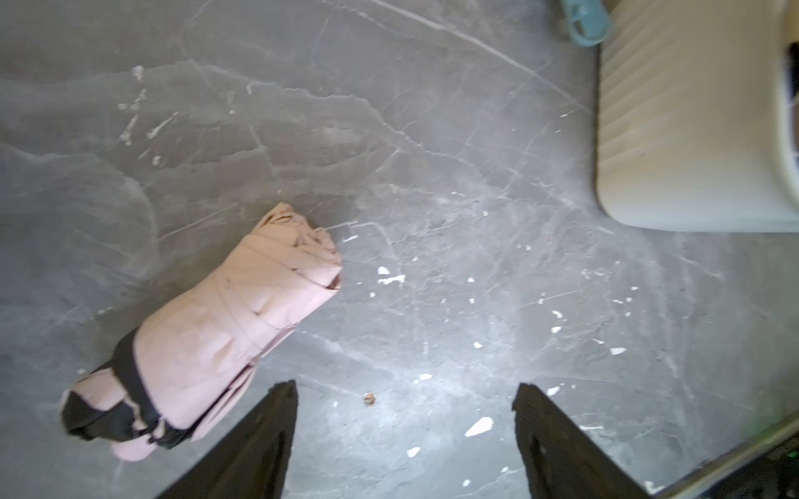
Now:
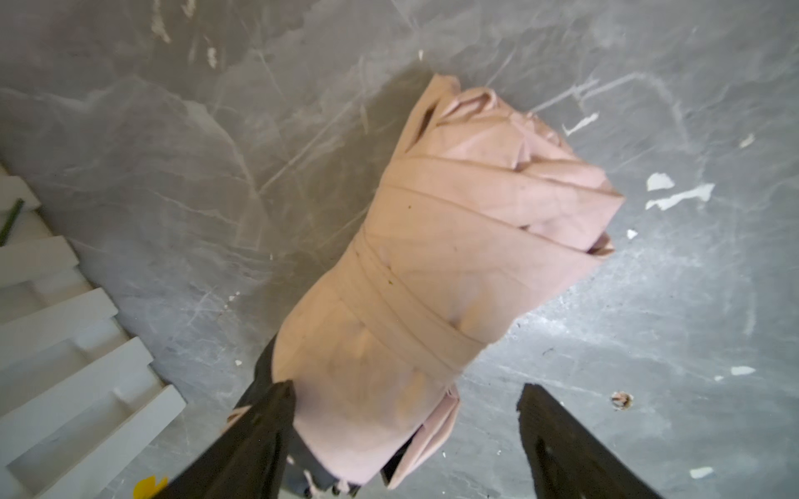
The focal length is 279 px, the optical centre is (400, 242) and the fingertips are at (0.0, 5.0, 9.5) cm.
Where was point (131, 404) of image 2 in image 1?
out of view
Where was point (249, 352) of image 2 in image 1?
[97, 360]
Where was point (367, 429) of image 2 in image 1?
[189, 372]
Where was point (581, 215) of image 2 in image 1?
[319, 268]
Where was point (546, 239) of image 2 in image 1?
[302, 276]
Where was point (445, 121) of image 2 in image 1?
[273, 222]
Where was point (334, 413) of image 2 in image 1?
[170, 360]
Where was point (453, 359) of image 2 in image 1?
[250, 332]
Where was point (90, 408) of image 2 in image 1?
out of view
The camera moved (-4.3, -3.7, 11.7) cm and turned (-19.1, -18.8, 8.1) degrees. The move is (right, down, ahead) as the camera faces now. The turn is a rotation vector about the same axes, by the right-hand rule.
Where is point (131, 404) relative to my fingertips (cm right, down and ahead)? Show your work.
Same point in image 1: out of view, so can't triangulate
Depth by eye ≈ 16.4 cm
Right of the camera ≈ -15.9 cm
Down from the camera ≈ 9.0 cm
From the fingertips = (right, down, depth) - fingertips = (-15.9, 9.0, 16.4) - (0.0, 5.0, 9.5) = (-15.9, 4.0, 6.9) cm
Would closing now pinch that exact spot? no
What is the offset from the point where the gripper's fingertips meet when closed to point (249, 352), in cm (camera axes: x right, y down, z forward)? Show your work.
Same point in image 1: (97, 360)
Lens distortion: small
With the camera's turn undone = (97, 360) rotated by (19.1, 18.8, -8.1) degrees = (270, 271)
Disparity in y = 271 - 352 = -81 px
Pixels from centre = 271 - 242 = 29 px
Depth = (focal length · move down - pixels from centre · move ahead) / disparity = (279 · (-3.7) - 29 · 11.7) / (-81) = (-1032.3 - 339.3) / (-81) = -1371.6 / (-81) = 16.9 cm
Right of the camera ≈ -9.2 cm
Down from the camera ≈ 6.2 cm
From the fingertips = (right, down, depth) - fingertips = (-9.2, 6.2, 16.9) - (0.0, 5.0, 9.5) = (-9.2, 1.2, 7.4) cm
Would closing now pinch that exact spot? no
